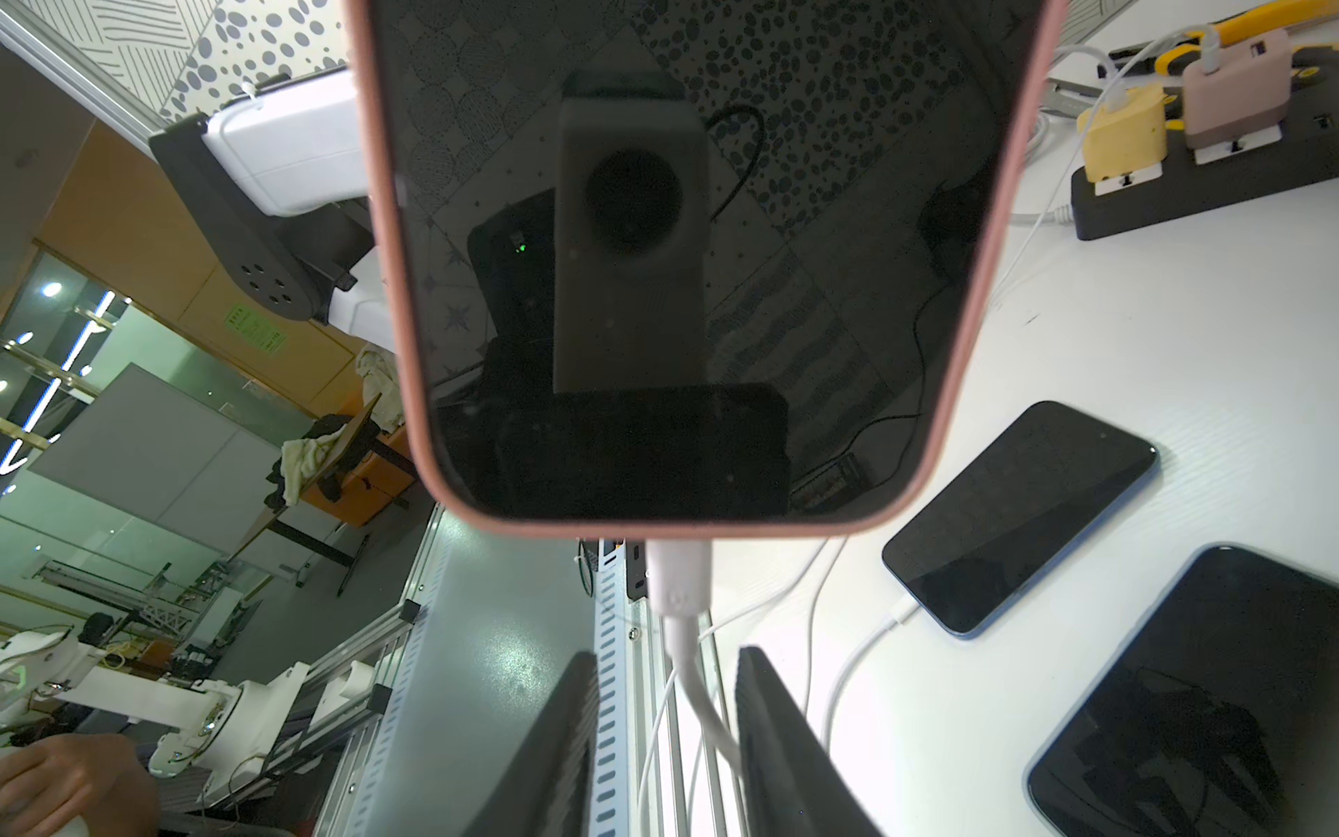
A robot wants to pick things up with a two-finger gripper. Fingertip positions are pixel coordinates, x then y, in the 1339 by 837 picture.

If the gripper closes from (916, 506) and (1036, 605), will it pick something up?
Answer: Yes

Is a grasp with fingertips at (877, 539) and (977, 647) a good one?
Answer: No

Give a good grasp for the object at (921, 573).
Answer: [[947, 473], [1082, 570]]

